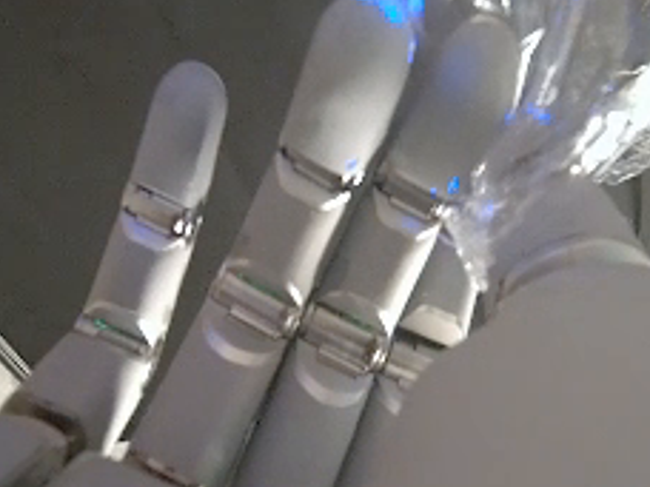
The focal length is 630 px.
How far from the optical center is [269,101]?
1.983 feet

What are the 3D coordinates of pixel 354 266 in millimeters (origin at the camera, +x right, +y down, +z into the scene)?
(5, 4, 111)

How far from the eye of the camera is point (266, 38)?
0.57 m

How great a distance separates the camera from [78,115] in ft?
2.05

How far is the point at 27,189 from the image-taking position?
2.212ft

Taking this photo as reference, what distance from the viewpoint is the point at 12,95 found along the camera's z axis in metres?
0.62

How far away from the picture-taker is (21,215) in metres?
0.69

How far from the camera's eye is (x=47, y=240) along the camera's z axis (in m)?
0.71

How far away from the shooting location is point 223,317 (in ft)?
0.35

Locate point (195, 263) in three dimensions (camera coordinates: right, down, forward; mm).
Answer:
(-145, 25, 714)

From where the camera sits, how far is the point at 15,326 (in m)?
0.79
